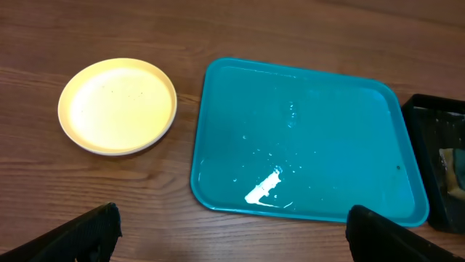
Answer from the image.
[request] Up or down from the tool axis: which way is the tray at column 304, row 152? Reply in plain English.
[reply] Move the gripper down.
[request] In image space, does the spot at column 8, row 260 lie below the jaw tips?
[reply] Yes.
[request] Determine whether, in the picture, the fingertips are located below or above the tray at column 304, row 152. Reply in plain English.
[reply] The fingertips appear below the tray at column 304, row 152 in the picture.
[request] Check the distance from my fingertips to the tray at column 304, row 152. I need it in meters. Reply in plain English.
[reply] Roughly 0.361 metres.
